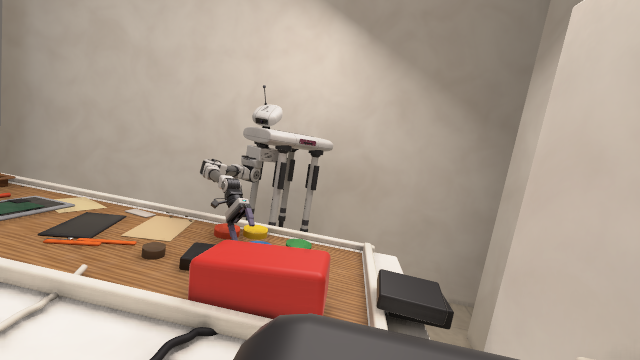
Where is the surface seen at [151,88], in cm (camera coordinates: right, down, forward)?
(-153.5, -83.4, 257.5)

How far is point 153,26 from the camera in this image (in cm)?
251.0

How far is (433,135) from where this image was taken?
2.342 metres

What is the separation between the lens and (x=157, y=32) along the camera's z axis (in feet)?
8.239

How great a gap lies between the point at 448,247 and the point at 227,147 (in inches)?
83.92

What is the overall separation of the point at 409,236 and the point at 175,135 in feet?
7.530

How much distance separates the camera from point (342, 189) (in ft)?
8.129

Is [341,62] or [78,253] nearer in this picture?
[78,253]

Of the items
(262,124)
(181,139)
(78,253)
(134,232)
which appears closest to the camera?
(78,253)

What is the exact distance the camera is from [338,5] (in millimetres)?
2314

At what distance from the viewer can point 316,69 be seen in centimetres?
239.0

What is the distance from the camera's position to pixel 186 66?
2515 mm

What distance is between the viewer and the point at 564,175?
1.731 feet

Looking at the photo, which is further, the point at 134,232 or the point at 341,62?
the point at 341,62

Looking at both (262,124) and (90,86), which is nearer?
(262,124)

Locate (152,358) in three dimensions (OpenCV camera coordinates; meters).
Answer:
(-0.313, 0.333, 0.528)

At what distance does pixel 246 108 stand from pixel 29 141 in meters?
2.239

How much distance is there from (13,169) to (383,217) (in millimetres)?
3671

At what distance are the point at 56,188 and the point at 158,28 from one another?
172.7 centimetres

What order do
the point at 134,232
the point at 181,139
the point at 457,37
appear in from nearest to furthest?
the point at 134,232 → the point at 457,37 → the point at 181,139

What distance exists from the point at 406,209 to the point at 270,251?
1869 millimetres

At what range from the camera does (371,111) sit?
7.798 ft

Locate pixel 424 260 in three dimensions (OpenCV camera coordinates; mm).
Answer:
(911, 702, 2464)
